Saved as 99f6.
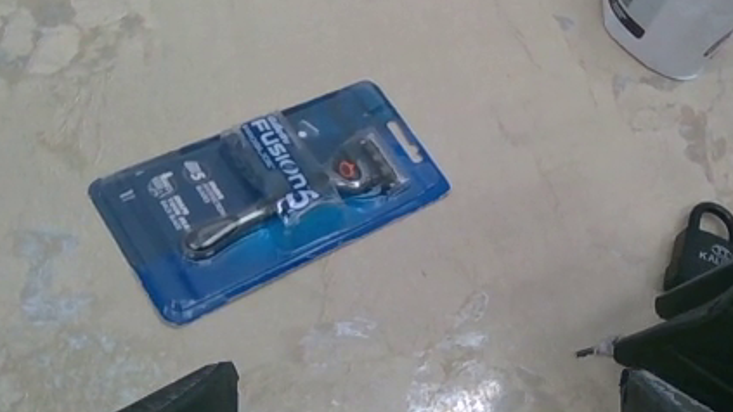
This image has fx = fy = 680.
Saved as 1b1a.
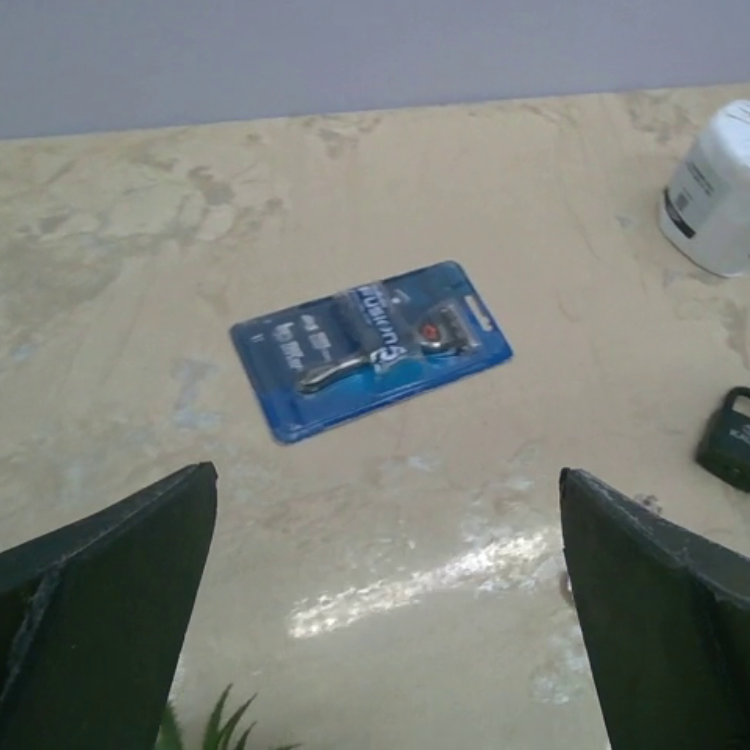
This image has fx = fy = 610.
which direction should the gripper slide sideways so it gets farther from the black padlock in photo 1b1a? left
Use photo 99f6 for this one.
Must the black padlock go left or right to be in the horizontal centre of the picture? left
